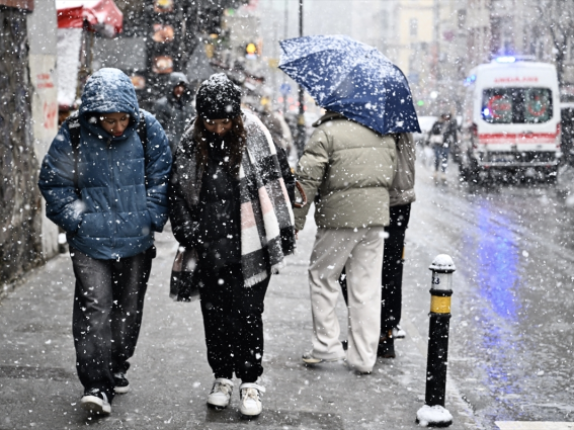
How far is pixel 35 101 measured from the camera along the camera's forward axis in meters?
9.55

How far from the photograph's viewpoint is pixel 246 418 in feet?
16.8

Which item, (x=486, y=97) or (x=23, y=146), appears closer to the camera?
(x=23, y=146)

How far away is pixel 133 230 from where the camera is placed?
5.00 meters

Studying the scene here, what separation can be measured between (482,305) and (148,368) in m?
3.77

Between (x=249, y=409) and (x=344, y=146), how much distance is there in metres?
1.84

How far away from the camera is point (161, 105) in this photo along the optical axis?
39.4 ft

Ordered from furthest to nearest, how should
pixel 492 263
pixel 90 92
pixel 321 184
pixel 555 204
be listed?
1. pixel 555 204
2. pixel 492 263
3. pixel 321 184
4. pixel 90 92

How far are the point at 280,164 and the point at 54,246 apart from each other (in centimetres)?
569

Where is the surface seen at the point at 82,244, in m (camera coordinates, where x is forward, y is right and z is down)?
(4.92, -1.09, 0.16)

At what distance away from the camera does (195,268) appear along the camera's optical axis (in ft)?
16.8

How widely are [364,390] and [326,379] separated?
304 millimetres

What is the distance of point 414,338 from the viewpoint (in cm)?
725

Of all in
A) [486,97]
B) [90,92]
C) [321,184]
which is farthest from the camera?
[486,97]

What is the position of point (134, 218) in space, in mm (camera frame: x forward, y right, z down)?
(5007, -830, 16)

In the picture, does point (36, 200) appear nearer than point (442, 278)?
No

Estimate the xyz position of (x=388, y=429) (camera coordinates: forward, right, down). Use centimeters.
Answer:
(507, 55, 118)

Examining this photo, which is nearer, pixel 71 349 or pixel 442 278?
pixel 442 278

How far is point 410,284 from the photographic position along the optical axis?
9.65m

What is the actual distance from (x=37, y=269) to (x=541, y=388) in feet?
17.5

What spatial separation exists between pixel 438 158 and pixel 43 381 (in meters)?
20.1

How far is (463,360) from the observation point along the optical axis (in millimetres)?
6760

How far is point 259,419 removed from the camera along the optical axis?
5.11 meters
